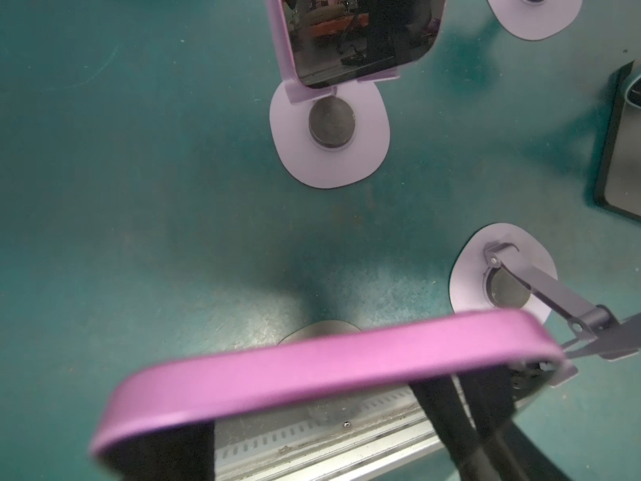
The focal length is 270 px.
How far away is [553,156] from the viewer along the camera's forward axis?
0.20 metres

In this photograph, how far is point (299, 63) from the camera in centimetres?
11.6

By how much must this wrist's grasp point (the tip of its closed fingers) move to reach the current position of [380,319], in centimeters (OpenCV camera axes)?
(3.7, 0.5, 9.6)

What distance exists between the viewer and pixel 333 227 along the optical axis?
19.0 centimetres

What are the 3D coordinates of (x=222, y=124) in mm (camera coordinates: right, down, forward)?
(-67, -75, 188)

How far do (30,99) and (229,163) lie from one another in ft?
0.43

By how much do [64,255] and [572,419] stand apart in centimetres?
37.5

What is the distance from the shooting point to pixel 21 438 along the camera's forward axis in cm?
18.4

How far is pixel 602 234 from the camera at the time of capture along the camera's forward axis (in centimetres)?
19.6

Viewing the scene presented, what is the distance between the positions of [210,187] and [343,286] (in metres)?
0.11

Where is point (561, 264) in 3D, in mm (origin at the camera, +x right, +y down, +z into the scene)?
(186, 17, 195)

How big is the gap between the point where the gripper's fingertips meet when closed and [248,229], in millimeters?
121

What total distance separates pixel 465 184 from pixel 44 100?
29.2 centimetres

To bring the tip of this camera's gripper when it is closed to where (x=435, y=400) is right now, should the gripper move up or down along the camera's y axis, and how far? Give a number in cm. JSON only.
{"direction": "up", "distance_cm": 2.0}

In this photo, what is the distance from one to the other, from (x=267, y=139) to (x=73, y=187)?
12.8 centimetres

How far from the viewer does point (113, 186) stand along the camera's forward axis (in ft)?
0.61

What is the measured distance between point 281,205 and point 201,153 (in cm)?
6.3

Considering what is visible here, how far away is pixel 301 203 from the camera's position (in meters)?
0.19

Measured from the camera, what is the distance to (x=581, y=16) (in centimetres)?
19.6

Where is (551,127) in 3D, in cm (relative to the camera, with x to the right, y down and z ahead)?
(18.1, -8.3, 19.5)

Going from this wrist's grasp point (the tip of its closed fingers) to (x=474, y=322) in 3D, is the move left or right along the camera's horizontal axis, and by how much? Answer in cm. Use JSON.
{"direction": "right", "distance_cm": 1.7}

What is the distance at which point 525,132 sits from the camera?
0.639ft
